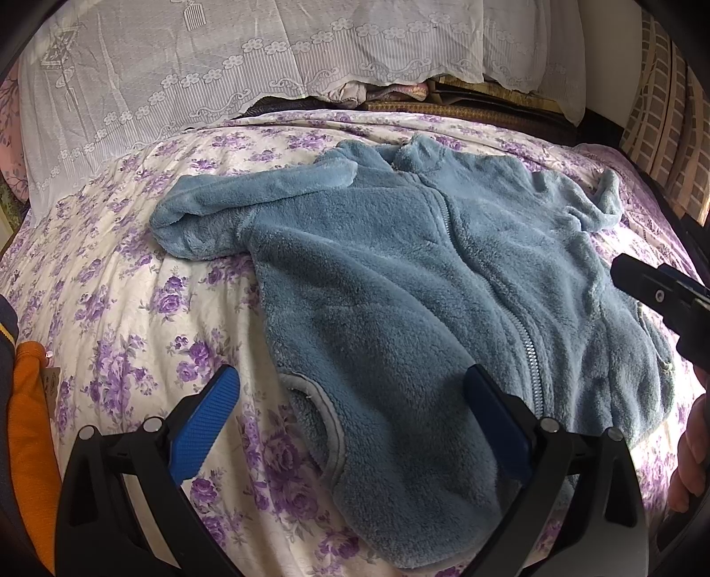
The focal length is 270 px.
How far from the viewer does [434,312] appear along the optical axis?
15.1cm

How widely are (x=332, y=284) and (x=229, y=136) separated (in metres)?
0.458

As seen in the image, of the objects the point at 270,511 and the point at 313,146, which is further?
the point at 313,146

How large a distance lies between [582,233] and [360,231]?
240 mm

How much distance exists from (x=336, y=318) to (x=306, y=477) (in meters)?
0.085

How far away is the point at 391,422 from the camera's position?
0.106 m

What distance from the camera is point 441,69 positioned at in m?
0.471

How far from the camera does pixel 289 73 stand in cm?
50.3

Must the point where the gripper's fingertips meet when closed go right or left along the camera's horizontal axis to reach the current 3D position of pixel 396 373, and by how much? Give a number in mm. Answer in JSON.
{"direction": "right", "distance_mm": 20}

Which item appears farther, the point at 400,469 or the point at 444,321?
the point at 444,321

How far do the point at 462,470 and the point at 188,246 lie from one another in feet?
0.878

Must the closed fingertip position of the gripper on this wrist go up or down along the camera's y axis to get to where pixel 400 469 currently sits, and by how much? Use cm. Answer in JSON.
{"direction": "down", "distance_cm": 3.7}

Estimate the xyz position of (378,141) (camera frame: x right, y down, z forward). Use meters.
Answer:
(0.045, -0.245, 0.396)

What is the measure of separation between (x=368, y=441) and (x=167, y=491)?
0.081 meters

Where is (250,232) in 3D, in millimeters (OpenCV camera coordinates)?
(-80, -48, 203)

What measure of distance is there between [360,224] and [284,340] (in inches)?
4.79

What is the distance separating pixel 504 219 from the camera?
0.218 meters

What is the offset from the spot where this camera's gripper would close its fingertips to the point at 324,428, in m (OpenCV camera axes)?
(-0.012, 0.026, -0.020)

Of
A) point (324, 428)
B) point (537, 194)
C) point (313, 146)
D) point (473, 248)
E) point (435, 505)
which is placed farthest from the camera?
point (313, 146)

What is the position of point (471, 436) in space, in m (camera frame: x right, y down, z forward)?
(0.050, 0.060, 0.094)

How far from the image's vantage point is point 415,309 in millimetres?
139

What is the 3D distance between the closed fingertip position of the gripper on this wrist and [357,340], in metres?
0.012

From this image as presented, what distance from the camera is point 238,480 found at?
113 mm

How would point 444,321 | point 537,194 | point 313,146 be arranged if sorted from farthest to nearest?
point 313,146 > point 537,194 > point 444,321

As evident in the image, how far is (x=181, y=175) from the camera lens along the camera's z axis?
13.04 inches

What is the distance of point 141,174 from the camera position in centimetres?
37.2

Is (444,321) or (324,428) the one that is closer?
(324,428)
